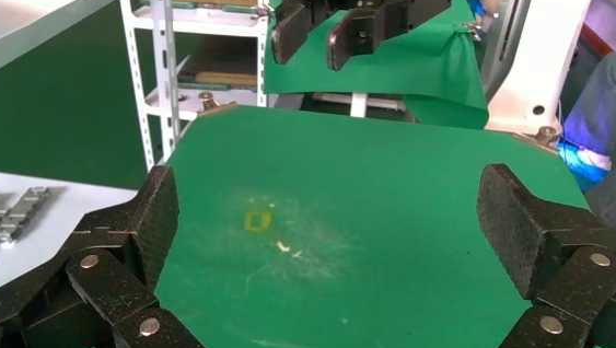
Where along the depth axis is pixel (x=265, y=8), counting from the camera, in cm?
Around 127.0cm.

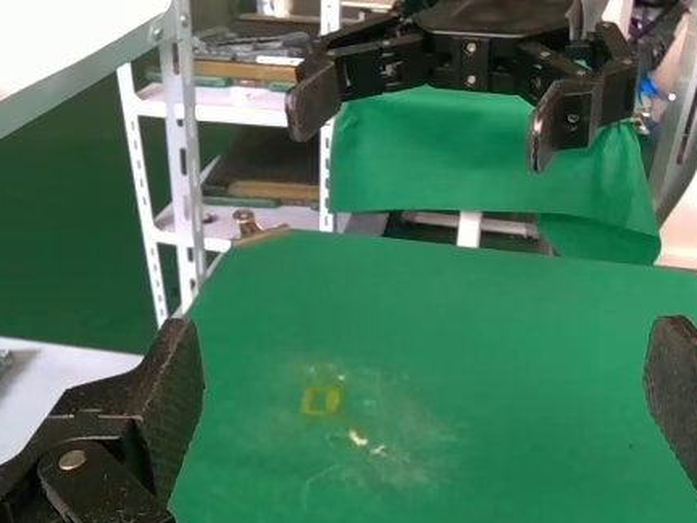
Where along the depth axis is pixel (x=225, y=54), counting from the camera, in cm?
Around 158.4cm.

